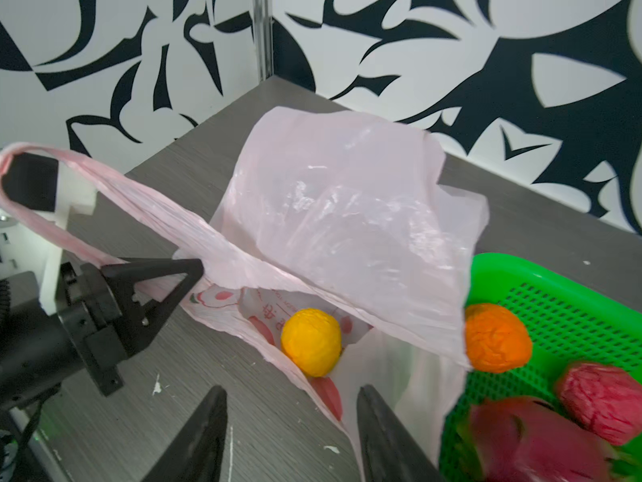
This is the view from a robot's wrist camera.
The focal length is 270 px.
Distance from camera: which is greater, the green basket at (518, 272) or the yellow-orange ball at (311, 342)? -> the green basket
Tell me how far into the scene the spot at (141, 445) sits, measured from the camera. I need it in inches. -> 10.6 inches
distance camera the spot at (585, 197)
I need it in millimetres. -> 531 millimetres
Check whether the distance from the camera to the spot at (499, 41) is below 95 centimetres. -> yes
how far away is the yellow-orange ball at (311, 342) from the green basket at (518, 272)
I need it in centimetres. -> 23.9 centimetres
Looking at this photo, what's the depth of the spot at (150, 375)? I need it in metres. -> 0.304 metres
